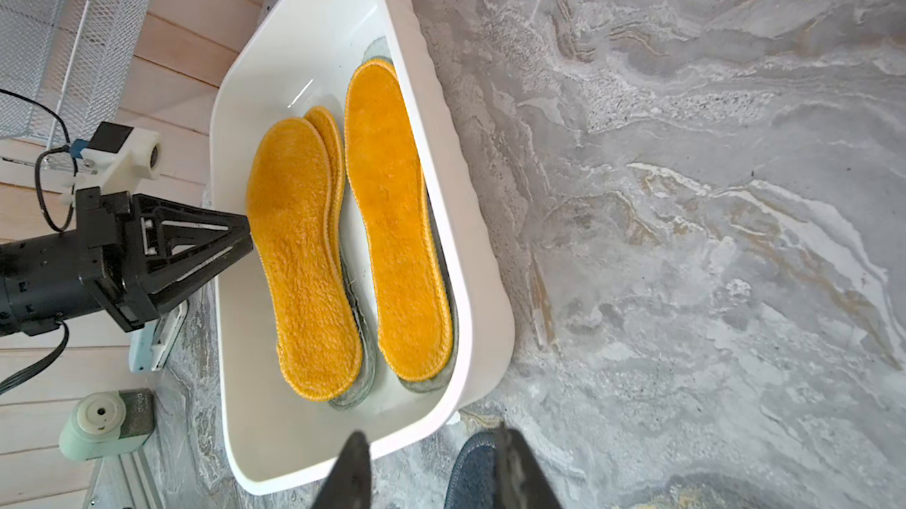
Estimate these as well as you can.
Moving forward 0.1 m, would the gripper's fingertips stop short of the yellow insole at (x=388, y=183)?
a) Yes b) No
a) Yes
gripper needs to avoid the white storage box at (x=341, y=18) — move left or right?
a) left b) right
b) right
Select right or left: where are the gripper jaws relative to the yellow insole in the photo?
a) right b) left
a) right
